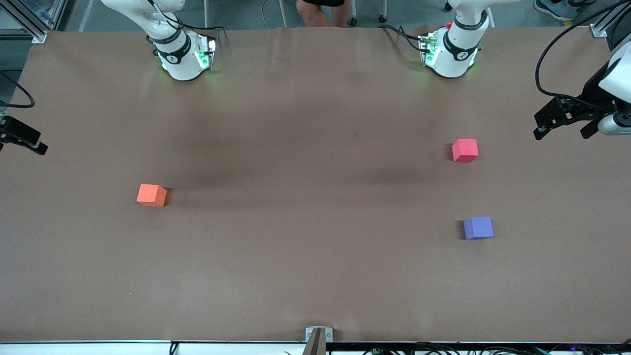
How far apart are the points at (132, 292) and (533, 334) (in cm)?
121.7
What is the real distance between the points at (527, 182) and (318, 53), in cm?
91.0
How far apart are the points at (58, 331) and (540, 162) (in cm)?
166.0
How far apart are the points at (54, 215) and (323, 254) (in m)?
0.919
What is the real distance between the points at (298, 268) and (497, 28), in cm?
127.3
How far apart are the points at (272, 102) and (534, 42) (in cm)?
110.5
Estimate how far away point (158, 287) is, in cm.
101.7
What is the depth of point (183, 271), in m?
1.034
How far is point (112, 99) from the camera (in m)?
1.269
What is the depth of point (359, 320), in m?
0.976
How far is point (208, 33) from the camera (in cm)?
135.3
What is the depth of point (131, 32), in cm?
138.1
